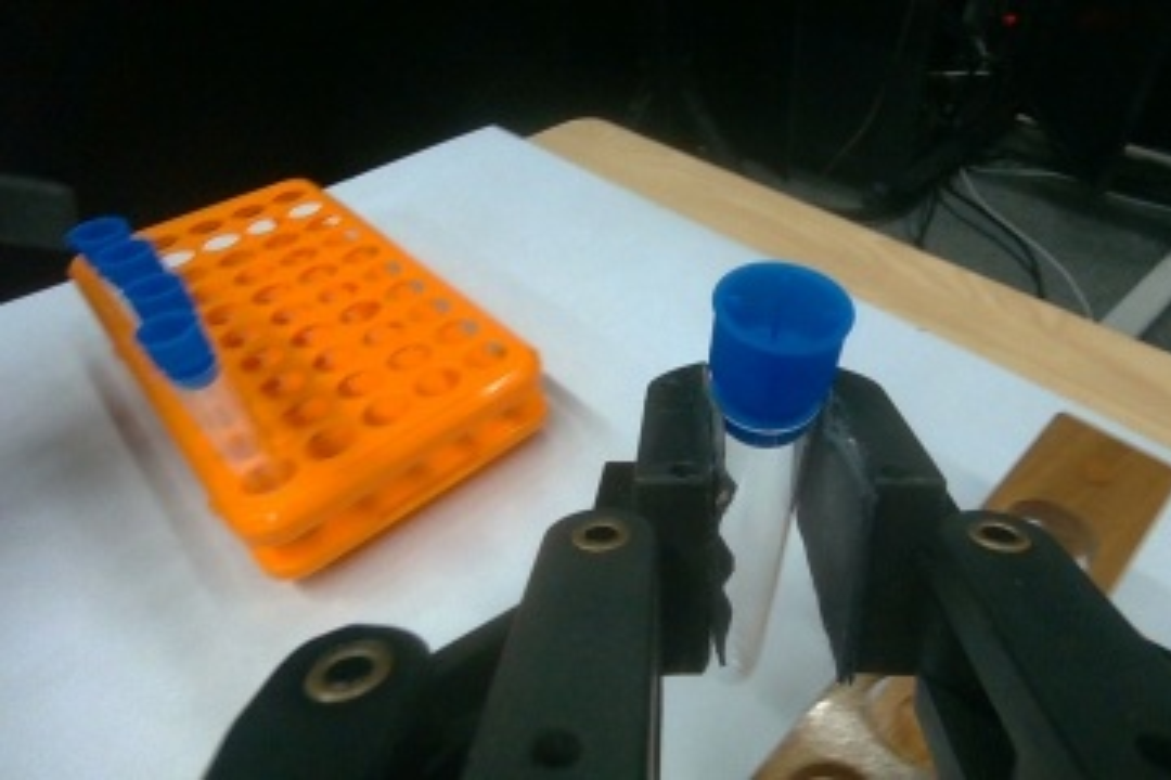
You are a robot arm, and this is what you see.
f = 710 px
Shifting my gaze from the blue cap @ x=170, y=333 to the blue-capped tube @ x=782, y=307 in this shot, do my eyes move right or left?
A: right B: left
A
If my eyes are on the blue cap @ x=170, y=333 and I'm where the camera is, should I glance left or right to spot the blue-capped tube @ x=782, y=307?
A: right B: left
A
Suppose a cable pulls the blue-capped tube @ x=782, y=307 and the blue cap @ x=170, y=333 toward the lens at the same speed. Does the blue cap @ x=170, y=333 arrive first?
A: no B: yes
A
